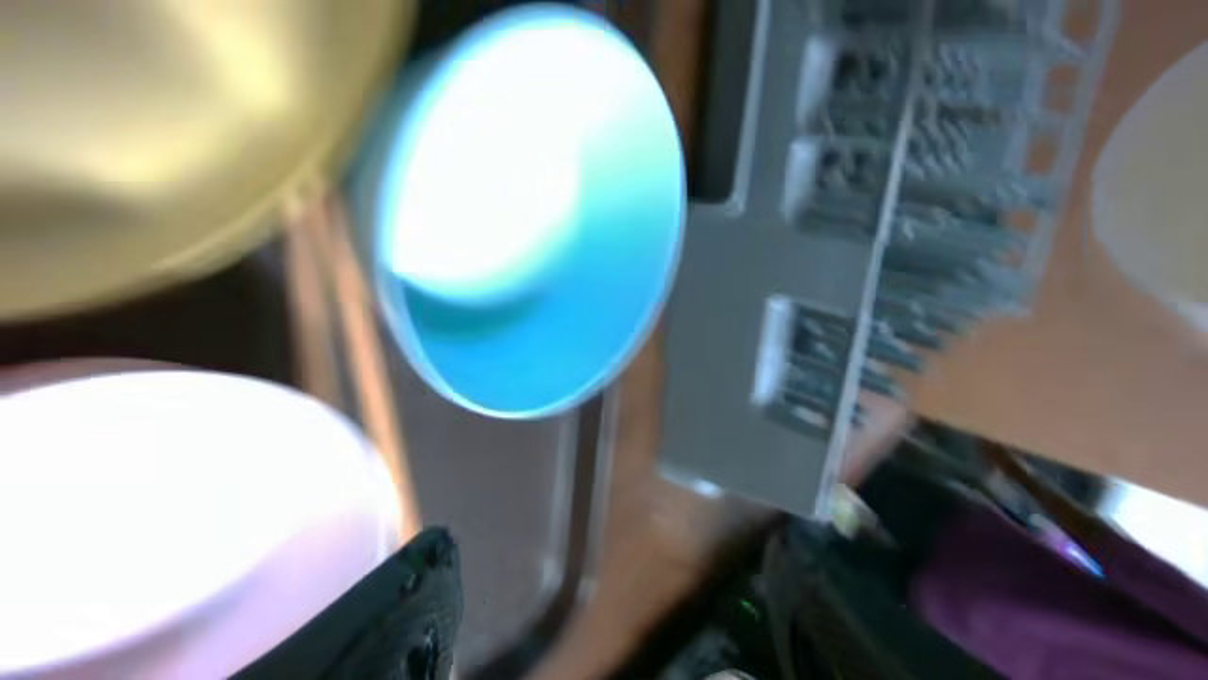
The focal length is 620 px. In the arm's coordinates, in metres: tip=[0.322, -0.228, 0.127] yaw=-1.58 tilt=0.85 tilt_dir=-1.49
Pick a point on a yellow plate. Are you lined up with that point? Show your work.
Yellow plate: pixel (182, 102)
Where the gripper would land if lowered straight down: (260, 337)
Offset right in the image ≈ -0.008 m
Offset up in the image ≈ 0.064 m
Image right, in the arm's axes = (cos(yaw), sin(yaw)) = (cos(-1.58), sin(-1.58)) = (-0.009, -1.000)
Image up, in the arm's axes = (-sin(yaw), cos(yaw)) = (1.000, -0.009)
Move = offset right * image right + offset up * image up = -0.008 * (-0.009, -1.000) + 0.064 * (1.000, -0.009) = (0.064, 0.007) m
New position = tip + move = (0.322, -0.228) + (0.064, 0.007) = (0.386, -0.221) m
Distance to move = sqrt(0.064^2 + 0.007^2) = 0.064 m
Lined up (within 0.02 m)? 0.064 >= 0.02, so no
